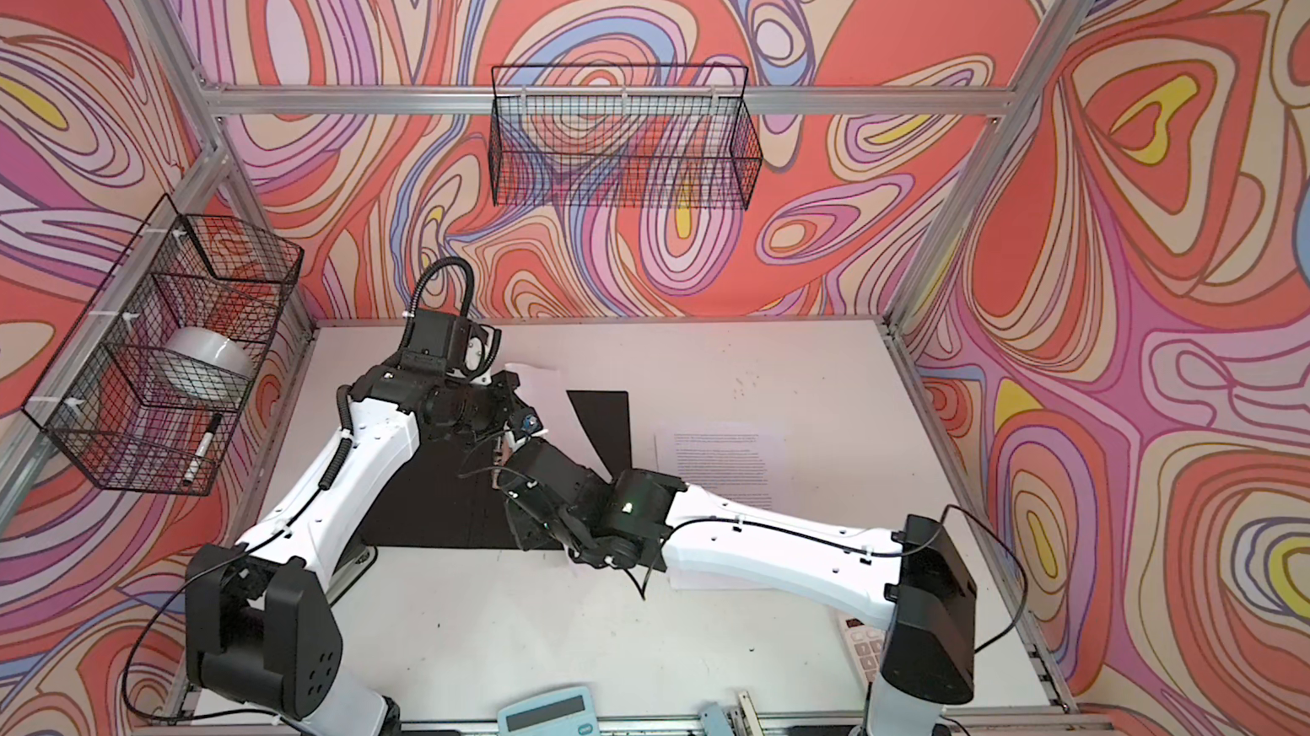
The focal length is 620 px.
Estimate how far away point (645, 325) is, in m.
1.28
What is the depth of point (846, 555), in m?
0.47
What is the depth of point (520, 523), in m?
0.68
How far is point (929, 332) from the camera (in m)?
1.18
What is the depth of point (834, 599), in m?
0.48
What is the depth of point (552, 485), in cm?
55.4
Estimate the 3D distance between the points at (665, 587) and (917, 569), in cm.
43.8
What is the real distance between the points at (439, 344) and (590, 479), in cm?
21.9
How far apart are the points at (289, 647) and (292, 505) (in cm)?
10.4
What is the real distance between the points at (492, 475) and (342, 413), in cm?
47.7
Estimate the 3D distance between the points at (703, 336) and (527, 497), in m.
0.75
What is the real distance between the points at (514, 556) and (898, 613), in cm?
59.3
